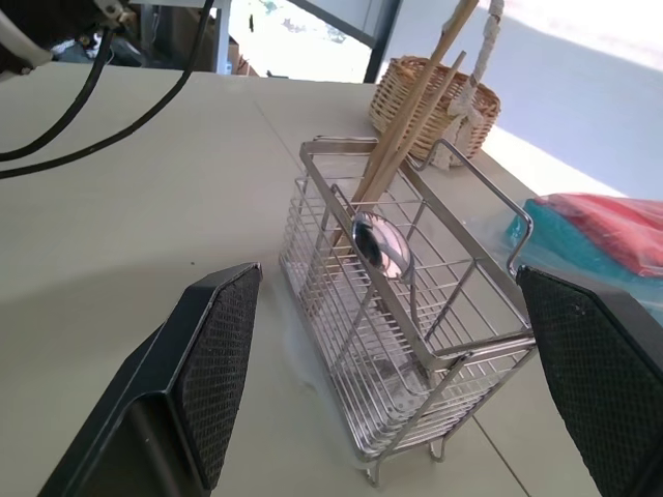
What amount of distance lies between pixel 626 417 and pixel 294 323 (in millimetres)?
309

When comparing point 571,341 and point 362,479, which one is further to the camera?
point 362,479

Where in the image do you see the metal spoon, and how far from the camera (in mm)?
(380, 242), 246 mm

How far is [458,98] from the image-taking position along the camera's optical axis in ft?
1.898

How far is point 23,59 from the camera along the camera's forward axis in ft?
0.771

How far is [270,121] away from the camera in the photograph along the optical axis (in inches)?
24.58

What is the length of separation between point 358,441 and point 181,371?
0.260 m

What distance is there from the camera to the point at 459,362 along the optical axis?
0.212 m

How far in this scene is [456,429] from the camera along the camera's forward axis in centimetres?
29.3

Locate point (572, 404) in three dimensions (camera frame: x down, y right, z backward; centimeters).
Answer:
(3.0, 4.7, -7.7)

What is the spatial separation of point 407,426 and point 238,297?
0.214m

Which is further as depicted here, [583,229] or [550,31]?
[550,31]

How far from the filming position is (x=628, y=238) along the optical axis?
1.522 feet

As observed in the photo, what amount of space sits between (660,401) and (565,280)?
30 mm

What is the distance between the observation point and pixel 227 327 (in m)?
0.078

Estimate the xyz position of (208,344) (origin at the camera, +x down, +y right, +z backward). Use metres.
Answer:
(0.016, -0.020, -0.068)

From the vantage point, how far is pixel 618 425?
6.4cm

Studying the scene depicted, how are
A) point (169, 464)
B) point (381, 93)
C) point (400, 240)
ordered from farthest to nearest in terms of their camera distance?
point (381, 93) → point (400, 240) → point (169, 464)
